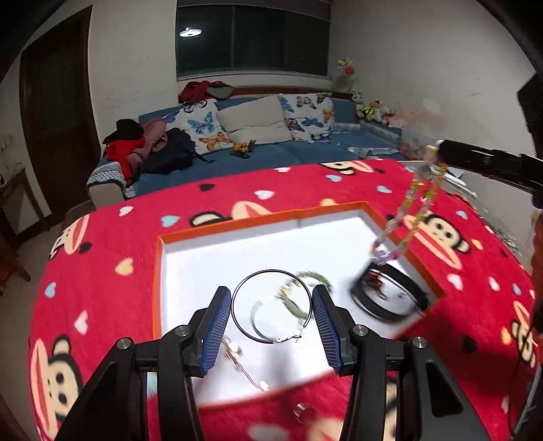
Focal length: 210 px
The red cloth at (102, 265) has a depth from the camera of 225 mm.
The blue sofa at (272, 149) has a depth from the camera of 1432 mm.
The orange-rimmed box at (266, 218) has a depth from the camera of 264 mm.
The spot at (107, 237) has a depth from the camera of 266 mm.
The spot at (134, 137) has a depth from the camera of 1008 mm.
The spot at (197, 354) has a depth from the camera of 67 mm.
